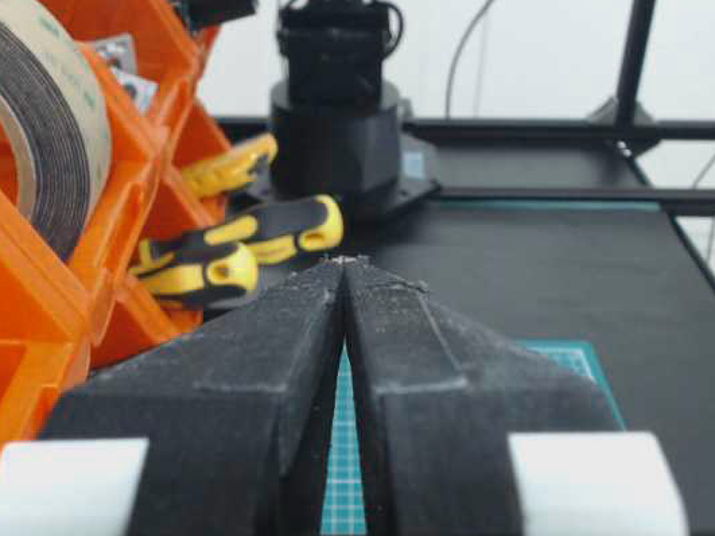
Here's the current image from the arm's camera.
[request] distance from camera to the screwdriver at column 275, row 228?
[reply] 39.5 cm
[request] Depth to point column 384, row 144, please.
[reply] 73.7 cm
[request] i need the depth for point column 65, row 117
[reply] 23.2 cm
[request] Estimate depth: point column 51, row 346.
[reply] 20.6 cm
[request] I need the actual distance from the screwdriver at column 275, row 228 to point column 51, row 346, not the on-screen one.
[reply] 19.6 cm
